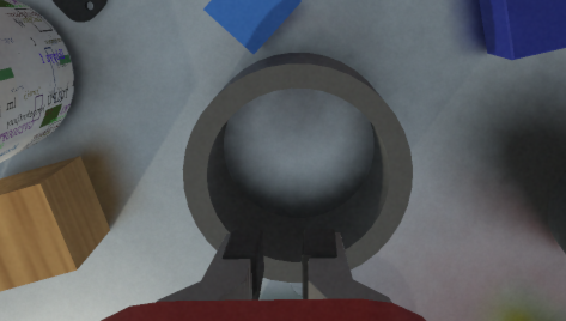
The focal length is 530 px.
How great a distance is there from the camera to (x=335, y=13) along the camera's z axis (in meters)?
0.25

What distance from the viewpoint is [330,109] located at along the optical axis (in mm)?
261

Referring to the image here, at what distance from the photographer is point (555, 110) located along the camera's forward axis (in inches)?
10.12

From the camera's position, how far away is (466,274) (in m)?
0.28

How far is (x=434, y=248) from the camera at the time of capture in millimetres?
281

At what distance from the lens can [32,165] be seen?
275 millimetres

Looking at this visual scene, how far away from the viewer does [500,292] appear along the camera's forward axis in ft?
0.94

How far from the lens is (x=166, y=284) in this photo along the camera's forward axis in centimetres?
29.2

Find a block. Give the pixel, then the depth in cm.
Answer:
[253,4], 21.8 cm

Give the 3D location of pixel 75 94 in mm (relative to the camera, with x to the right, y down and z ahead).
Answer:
(-100, -33, 263)
